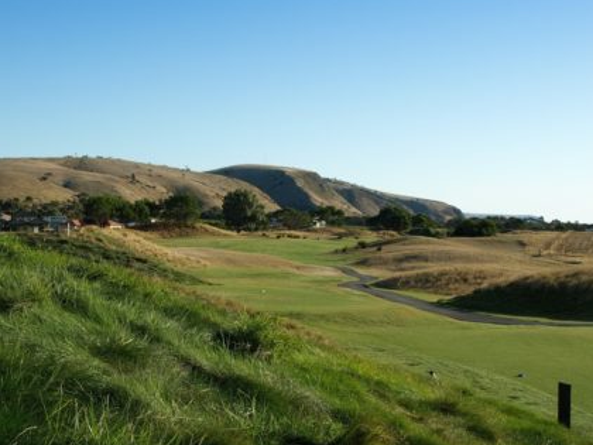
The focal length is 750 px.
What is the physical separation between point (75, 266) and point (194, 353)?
3.73m

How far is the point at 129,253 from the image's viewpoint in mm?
45915

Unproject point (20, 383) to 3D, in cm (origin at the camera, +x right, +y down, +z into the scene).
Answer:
(-189, 111, 501)

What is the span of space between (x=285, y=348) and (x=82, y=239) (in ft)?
130

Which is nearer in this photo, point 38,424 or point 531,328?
point 38,424

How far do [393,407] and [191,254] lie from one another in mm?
55195

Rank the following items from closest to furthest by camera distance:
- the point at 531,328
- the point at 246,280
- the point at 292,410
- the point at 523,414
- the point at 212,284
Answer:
the point at 292,410
the point at 523,414
the point at 531,328
the point at 212,284
the point at 246,280

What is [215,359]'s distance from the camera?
7.45 metres

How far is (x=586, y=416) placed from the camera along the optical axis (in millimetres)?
13059

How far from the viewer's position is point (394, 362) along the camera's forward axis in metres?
16.9

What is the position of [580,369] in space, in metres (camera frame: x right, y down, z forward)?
(6.90, 3.58, 18.58)

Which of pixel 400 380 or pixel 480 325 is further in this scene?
pixel 480 325

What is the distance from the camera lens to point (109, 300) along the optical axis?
8797 millimetres

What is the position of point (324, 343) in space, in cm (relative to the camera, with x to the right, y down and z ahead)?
(53, 235, 1448)

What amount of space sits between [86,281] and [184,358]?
2.65m

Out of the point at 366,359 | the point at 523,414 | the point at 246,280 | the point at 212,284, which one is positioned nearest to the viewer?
the point at 523,414

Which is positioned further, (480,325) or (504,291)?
(504,291)

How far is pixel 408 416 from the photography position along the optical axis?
8.72 meters

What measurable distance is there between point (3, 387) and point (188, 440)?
129 cm

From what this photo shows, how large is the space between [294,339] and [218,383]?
4.55 m

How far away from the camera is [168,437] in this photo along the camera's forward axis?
15.6 ft

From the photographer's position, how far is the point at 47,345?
5.97 metres

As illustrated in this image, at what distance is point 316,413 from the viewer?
263 inches
